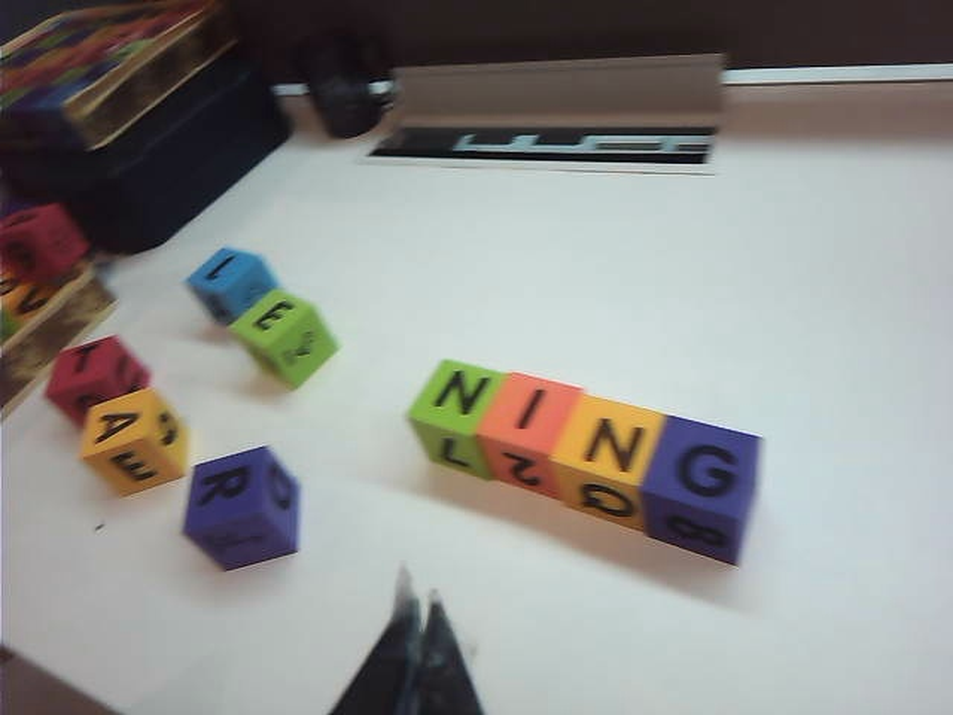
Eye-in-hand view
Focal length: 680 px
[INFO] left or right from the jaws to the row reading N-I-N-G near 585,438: right
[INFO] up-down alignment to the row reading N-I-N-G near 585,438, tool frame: down by 15.6 cm
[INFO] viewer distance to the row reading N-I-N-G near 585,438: 37.9 cm
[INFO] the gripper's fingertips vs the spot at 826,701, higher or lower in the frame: higher
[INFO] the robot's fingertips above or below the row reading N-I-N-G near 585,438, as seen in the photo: below
